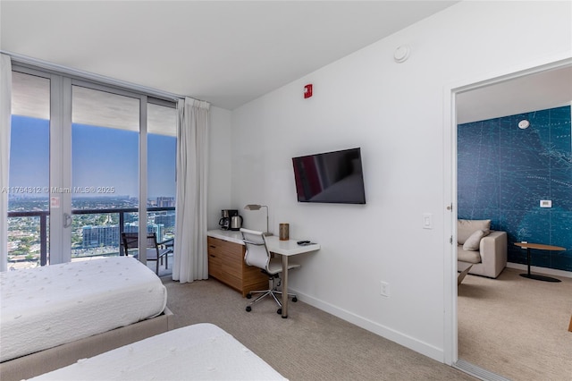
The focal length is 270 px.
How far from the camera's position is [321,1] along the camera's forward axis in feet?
6.82

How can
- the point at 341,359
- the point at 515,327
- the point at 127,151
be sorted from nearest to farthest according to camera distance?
the point at 341,359 < the point at 515,327 < the point at 127,151

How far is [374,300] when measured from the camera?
2.62 metres

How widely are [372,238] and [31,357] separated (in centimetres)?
268

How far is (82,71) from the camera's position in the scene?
10.7ft

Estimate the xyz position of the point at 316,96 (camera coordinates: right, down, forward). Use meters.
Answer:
(0.38, -1.15, 3.25)

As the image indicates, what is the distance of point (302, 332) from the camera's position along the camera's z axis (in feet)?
8.54

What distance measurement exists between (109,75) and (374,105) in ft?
10.7

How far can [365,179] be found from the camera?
272 cm

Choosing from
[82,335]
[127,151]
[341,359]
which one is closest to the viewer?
[82,335]

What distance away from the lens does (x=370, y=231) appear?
2.68m

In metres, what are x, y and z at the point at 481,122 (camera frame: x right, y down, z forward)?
(3.75, -1.31, 5.12)

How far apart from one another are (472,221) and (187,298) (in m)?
5.04

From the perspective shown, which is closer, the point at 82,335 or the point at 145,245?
the point at 82,335

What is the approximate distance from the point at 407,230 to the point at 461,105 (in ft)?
10.2

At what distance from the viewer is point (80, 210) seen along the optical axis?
11.4ft

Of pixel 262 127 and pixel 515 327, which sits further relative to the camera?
pixel 262 127

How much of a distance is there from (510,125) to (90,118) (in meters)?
6.75

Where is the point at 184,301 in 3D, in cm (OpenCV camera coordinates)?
(-126, 139, 332)

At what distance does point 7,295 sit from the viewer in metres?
1.91

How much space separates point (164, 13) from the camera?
221 centimetres

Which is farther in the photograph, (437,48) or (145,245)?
(145,245)

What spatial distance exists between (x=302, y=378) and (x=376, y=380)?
533 mm
